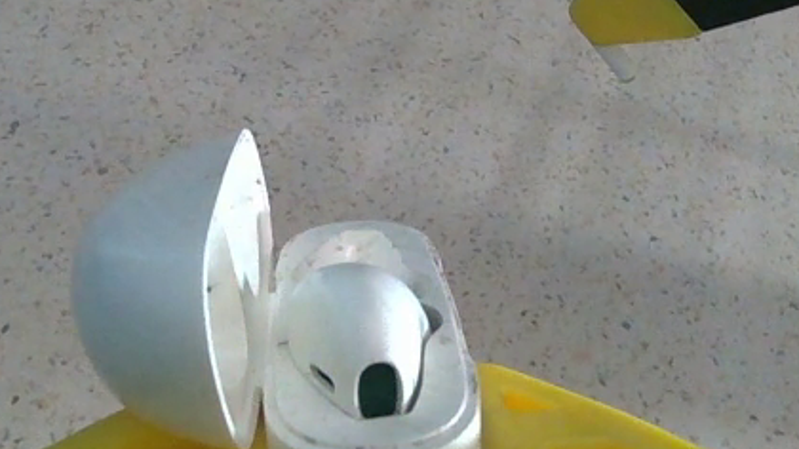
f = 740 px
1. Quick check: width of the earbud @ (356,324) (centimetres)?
1.5 centimetres
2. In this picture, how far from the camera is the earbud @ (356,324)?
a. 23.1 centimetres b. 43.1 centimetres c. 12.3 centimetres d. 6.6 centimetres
d
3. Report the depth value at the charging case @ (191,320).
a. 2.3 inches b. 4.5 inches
a
